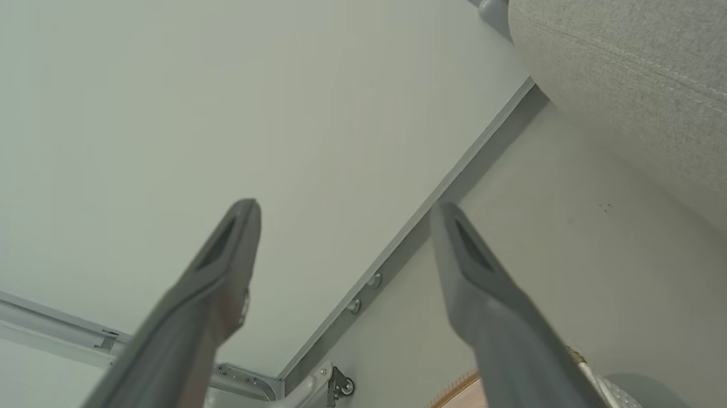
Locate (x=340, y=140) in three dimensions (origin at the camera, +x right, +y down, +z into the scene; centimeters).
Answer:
(-4.2, -11.5, 77.7)

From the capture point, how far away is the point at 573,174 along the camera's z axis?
2.283 feet

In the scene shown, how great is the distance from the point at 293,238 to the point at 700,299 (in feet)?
2.098

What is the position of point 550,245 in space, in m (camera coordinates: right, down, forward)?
(0.284, 0.063, 0.681)

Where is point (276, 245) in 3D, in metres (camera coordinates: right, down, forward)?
(-0.180, 0.087, 0.876)

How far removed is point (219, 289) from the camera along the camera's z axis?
0.272 feet

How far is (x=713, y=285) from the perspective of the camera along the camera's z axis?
0.483 m

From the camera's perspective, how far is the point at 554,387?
6.7cm

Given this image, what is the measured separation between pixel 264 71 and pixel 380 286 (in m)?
0.567

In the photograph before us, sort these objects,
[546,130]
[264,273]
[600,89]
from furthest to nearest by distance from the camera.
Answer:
[264,273], [546,130], [600,89]

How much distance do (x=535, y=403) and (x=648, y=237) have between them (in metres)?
0.595

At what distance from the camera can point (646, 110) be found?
0.906 ft

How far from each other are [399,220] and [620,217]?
1.307 feet

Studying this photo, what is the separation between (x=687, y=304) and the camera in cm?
49.7

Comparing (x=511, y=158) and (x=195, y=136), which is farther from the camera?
(x=511, y=158)

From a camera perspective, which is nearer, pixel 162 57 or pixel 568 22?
pixel 568 22

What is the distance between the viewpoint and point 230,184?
787mm

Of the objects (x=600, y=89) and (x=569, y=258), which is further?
(x=569, y=258)

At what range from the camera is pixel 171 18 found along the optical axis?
0.622m

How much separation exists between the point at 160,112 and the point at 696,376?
2.611 feet

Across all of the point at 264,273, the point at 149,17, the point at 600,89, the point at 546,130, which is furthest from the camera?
the point at 264,273

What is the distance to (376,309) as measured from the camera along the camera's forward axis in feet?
3.268

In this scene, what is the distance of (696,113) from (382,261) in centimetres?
74.0
